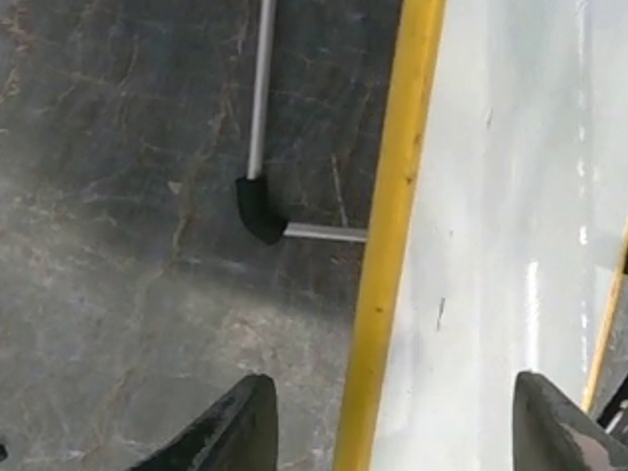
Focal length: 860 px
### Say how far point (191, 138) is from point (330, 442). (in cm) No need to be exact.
13 cm

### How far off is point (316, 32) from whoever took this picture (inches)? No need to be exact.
About 12 in from the camera.

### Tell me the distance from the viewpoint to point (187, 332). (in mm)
That's 315 mm.

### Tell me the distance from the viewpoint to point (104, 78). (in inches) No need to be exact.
11 in.

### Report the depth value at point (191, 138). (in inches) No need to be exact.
Roughly 12 in from the viewpoint.

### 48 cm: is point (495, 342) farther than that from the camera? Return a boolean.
False

